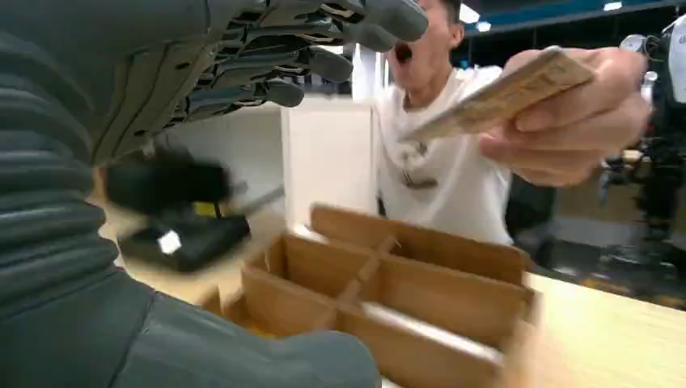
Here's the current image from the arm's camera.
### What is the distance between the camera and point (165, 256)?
0.500 meters

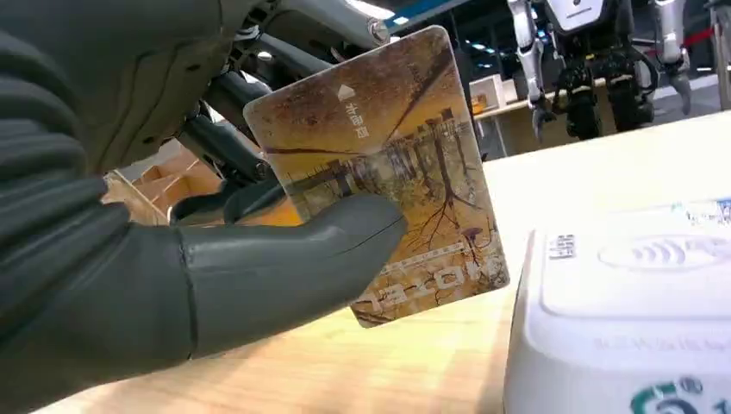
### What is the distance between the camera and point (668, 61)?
1.733 meters

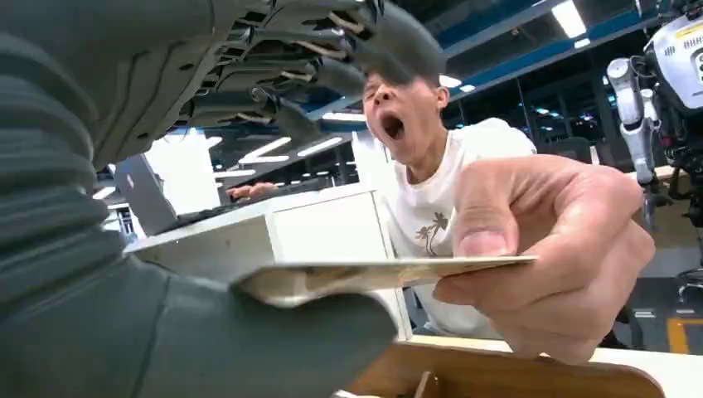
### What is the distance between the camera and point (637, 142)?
1.843 meters

